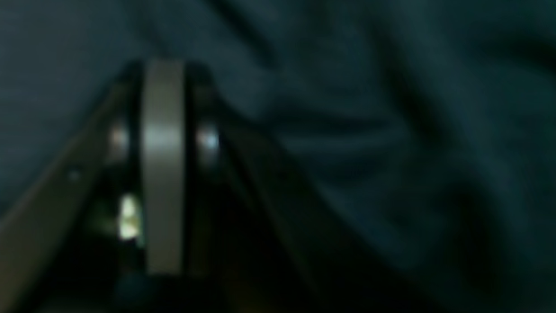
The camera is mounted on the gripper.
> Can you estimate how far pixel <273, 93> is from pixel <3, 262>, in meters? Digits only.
0.093
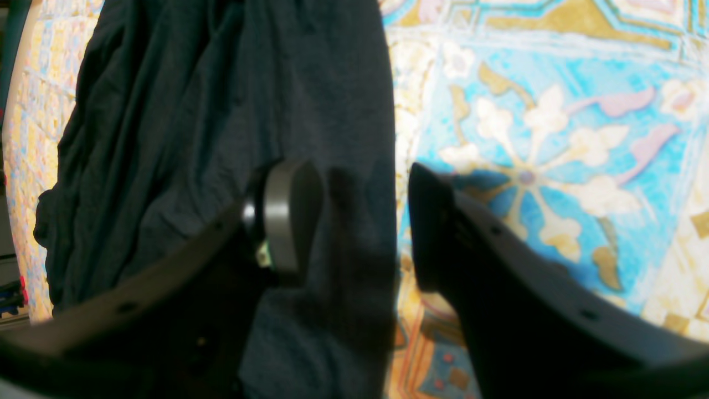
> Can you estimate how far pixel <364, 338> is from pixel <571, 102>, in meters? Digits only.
0.131
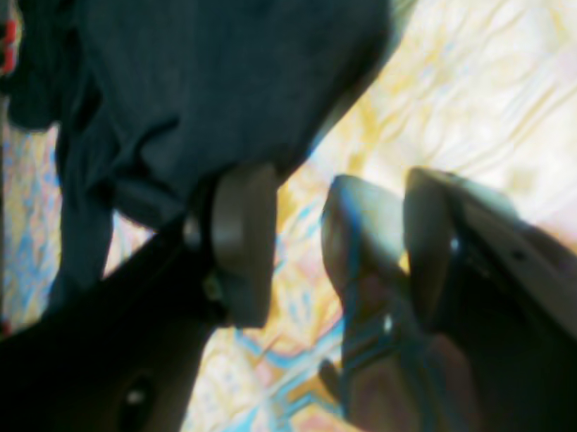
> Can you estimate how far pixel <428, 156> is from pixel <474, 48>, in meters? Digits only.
0.033
